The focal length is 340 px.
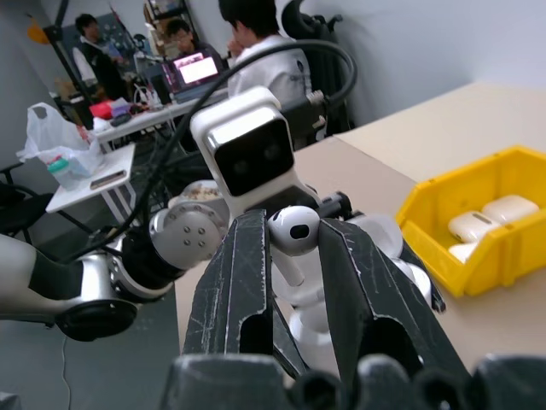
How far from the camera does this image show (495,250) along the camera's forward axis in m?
0.289

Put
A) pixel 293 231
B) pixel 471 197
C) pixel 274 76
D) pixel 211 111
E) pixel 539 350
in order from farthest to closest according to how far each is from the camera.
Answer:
pixel 274 76, pixel 471 197, pixel 539 350, pixel 211 111, pixel 293 231

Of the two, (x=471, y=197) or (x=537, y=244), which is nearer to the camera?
(x=537, y=244)

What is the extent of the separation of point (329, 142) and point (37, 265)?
612 mm

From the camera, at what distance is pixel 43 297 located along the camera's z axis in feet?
0.901

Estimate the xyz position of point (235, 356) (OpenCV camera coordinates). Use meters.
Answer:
(-0.005, 0.022, 0.048)

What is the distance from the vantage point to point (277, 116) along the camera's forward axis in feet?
0.540

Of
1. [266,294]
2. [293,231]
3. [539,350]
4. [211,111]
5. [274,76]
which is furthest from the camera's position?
[274,76]

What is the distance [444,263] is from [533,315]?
0.079 metres

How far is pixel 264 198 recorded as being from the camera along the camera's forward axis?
0.638 ft

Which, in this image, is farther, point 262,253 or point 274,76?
point 274,76

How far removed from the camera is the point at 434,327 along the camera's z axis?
0.060 metres

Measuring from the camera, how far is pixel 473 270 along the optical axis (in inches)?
11.78

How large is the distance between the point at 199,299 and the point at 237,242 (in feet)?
0.055

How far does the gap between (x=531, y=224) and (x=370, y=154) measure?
15.15 inches

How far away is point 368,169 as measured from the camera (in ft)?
1.950

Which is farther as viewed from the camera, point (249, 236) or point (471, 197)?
point (471, 197)

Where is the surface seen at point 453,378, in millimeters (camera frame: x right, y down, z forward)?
(27, 26, 49)

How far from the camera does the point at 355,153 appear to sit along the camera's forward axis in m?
0.671

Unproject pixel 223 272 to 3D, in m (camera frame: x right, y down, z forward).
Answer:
(-0.009, 0.014, 0.068)

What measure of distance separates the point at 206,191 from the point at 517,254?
0.275m

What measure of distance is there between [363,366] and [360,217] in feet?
0.425

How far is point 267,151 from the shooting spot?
0.175m
